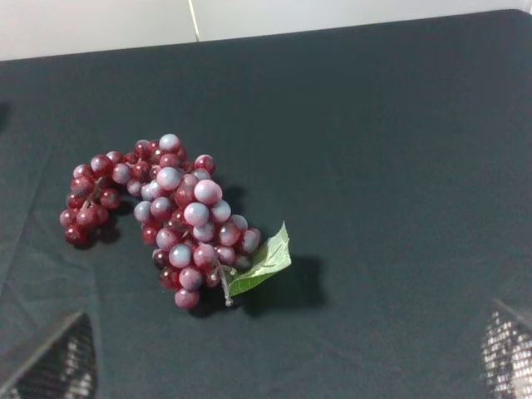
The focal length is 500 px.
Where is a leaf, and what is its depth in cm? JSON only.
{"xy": [272, 258], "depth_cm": 40.2}
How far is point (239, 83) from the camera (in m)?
0.593
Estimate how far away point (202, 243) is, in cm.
40.1
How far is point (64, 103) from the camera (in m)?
0.557
